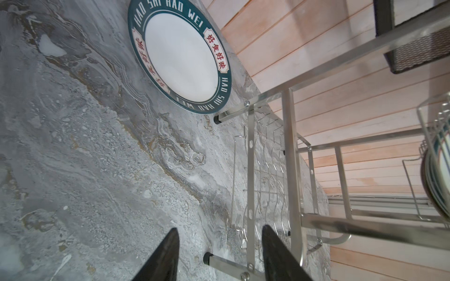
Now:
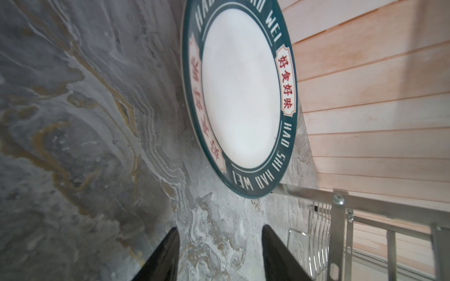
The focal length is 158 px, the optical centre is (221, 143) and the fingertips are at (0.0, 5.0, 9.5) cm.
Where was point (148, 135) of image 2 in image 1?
[123, 77]
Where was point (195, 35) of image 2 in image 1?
[136, 28]
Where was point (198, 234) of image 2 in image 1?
[163, 132]
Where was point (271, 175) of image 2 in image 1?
[212, 106]
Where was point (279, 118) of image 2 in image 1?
[217, 75]
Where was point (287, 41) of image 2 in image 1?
[208, 25]
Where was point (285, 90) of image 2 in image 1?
[218, 56]
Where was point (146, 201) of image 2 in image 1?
[128, 107]
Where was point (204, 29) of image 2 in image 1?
[143, 26]
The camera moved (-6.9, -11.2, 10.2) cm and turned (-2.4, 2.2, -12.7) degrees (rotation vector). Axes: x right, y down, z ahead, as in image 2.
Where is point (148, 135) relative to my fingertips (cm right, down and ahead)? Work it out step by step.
Match in image 1: (123, 77)
Lens distortion: small
Corrected for the turn = (123, 77) rotated by (2.4, -2.2, 12.7) degrees = (131, 46)
Disparity in y = 46 - 135 = -89 px
Pixels from centre = 46 - 143 = -97 px
Depth = (focal length * move down - pixels from centre * move ahead) / disparity = (158 * (-11.2) - (-97) * 10.2) / (-89) = (-1769.6 - (-989.4)) / (-89) = -780.2 / (-89) = 8.8 cm
Right of the camera = (x - centre x) * depth / focal length = (148 - 221) * 8.8 / 158 = -4.1 cm
Down from the camera = (y - centre y) * depth / focal length = (135 - 143) * 8.8 / 158 = -0.4 cm
From the fingertips = (right, down, depth) - fingertips = (-4.1, -0.4, 8.8) - (0.0, 5.0, 9.5) = (-4.1, -5.4, -0.7) cm
Between the fingers? no
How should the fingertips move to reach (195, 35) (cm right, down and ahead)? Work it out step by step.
Match in image 1: (136, 28)
Lens distortion: small, but non-square pixels can throw off triangulation
Estimated depth ≈ 10.0 cm
Right of the camera ≈ -1.6 cm
Down from the camera ≈ -6.5 cm
From the fingertips = (right, down, depth) - fingertips = (-1.6, -6.5, 10.0) - (0.0, 5.0, 9.5) = (-1.6, -11.5, 0.5) cm
Between the fingers? no
